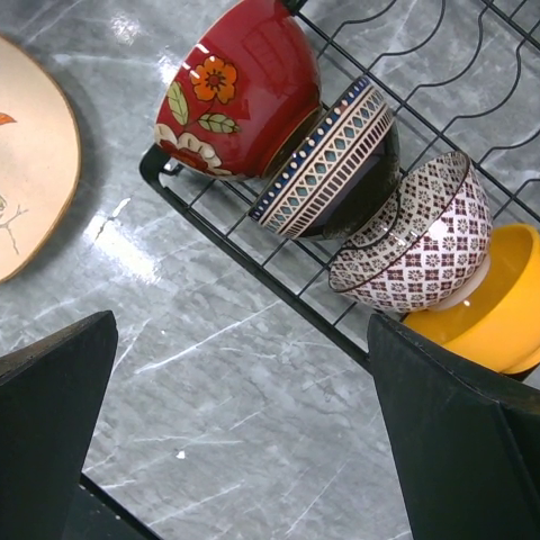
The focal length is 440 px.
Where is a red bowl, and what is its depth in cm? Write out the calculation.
Pixel: (240, 106)
Edges: (189, 166), (300, 28)
Apparent span = √((300 - 189)² + (166 - 28)²) = 177 px
True span ≈ 10.1 cm
Distance = focal length × true span / apparent span = 440 × 10.1 / 177 = 25.1 cm
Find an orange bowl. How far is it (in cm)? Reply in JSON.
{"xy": [505, 326], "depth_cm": 24.4}
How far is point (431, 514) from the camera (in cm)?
9.6
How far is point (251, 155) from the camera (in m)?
0.256
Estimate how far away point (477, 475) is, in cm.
7.6
